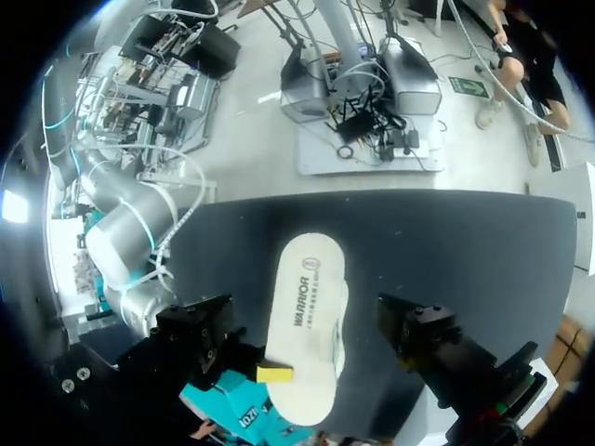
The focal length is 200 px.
What depth would a depth sensor at the camera report for point (469, 204)? Answer in m. Tell me briefly.

The distance between the lens and point (469, 204) is 0.229m.

What depth would a depth sensor at the camera report for point (404, 256)? Answer in m. Tell me briefly.

The distance between the lens and point (404, 256) is 0.280m.

What depth would a depth sensor at the camera report for point (253, 101)? Answer in m. Tell me briefly.

The distance between the lens and point (253, 101) is 1.251m.

What depth would a depth sensor at the camera report for point (238, 261)? Answer in m. Tell me briefly.

The distance between the lens and point (238, 261) is 0.419m.

What depth would a depth sensor at the camera report for point (254, 139)? Answer in m. Tell me briefly.

The distance between the lens and point (254, 139) is 1.246m.

What depth would a depth sensor at the camera report for point (393, 72)? Answer in m. Tell me briefly.

The distance between the lens and point (393, 72) is 0.610m.

